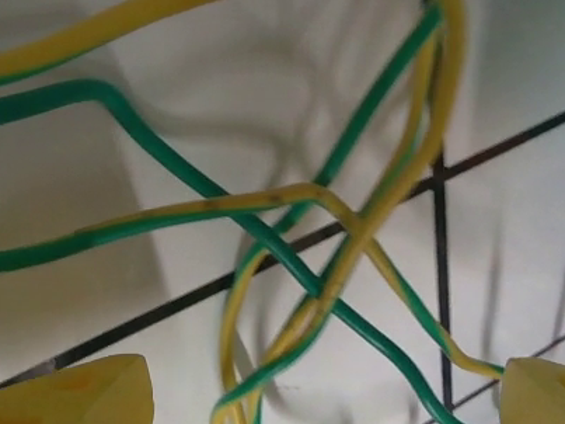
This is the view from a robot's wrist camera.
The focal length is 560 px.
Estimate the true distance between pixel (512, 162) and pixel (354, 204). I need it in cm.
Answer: The vector from pixel (512, 162) to pixel (354, 204) has a length of 4.4 centimeters.
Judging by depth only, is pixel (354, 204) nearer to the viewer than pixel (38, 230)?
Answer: no
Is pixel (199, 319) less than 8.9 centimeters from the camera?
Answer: no
